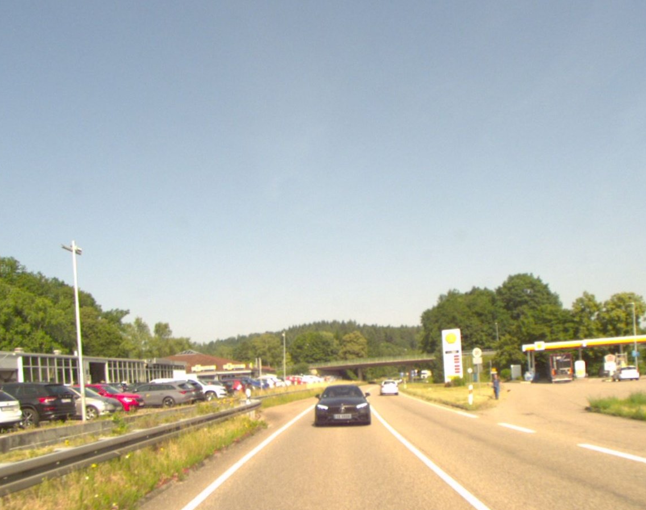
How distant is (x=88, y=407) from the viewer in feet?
68.1

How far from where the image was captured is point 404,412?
77.8 feet

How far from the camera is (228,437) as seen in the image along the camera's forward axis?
12.1 metres

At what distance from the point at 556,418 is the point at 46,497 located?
18.6 meters

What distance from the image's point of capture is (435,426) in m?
17.1

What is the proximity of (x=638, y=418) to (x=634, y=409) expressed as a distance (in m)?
2.15

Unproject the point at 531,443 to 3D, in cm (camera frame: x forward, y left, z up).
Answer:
(1229, -530, -466)

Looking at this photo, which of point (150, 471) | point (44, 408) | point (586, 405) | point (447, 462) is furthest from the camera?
point (586, 405)

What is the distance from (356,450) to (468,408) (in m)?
13.6

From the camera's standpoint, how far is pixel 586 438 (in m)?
12.9

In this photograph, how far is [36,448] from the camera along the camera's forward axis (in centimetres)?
1365

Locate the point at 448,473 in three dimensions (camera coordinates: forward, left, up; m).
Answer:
(8.40, -2.21, -3.75)

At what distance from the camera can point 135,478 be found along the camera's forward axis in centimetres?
678

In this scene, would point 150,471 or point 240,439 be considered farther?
point 240,439

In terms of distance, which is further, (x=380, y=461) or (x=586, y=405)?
(x=586, y=405)

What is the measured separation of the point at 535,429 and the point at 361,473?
30.2 ft

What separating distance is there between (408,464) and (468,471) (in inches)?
49.8

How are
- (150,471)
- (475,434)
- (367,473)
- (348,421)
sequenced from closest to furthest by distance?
1. (150,471)
2. (367,473)
3. (475,434)
4. (348,421)

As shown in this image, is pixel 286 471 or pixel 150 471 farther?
pixel 286 471

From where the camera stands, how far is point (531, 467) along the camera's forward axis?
886cm

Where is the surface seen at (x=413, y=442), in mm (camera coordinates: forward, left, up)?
(12932, -2402, -4867)

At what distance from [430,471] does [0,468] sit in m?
9.87

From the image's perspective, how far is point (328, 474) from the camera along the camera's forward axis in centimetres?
857
